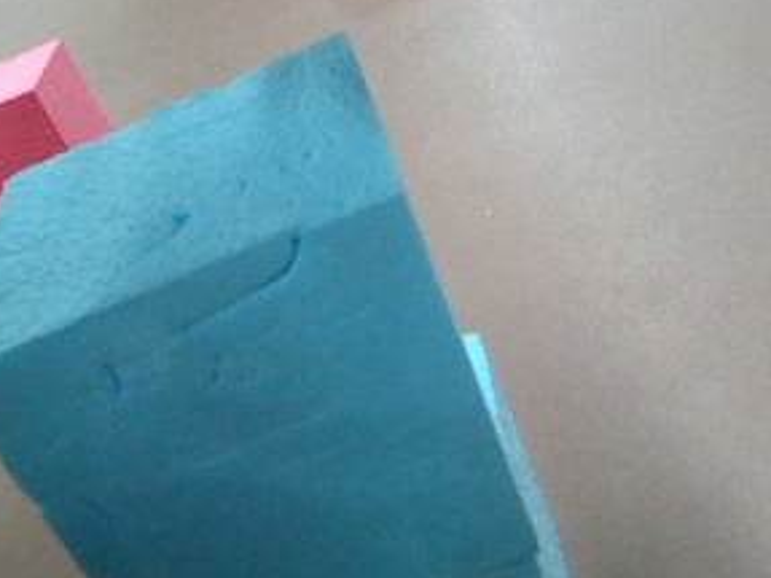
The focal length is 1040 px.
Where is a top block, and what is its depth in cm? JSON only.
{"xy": [213, 329], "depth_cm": 12.2}
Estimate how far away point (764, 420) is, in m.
0.23
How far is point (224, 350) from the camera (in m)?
0.12
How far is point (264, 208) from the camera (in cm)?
12.1
